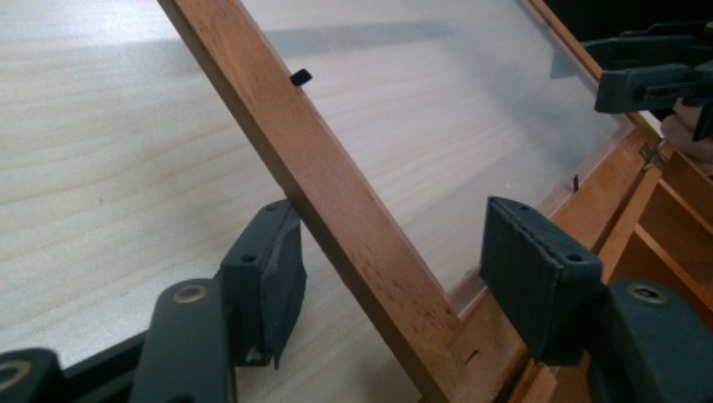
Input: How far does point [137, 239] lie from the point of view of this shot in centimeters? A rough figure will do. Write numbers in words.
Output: Twelve centimetres.
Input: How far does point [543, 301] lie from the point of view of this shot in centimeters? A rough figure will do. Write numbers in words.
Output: Seven centimetres.
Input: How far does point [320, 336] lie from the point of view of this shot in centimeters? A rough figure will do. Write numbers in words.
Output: Thirteen centimetres.
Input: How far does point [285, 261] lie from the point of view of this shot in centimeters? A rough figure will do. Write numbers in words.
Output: Eight centimetres.
